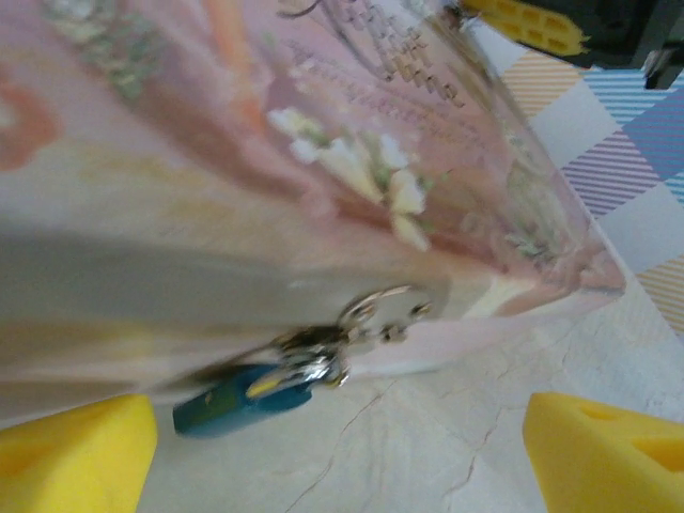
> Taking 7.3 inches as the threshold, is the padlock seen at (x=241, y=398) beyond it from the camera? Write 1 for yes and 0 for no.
0
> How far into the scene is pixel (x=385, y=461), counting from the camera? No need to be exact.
~15 centimeters
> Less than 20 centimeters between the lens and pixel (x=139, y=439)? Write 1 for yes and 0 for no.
1
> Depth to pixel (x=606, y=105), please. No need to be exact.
~56 centimeters
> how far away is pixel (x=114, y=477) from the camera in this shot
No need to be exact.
~8 centimeters
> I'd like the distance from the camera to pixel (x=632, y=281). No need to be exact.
~48 centimeters
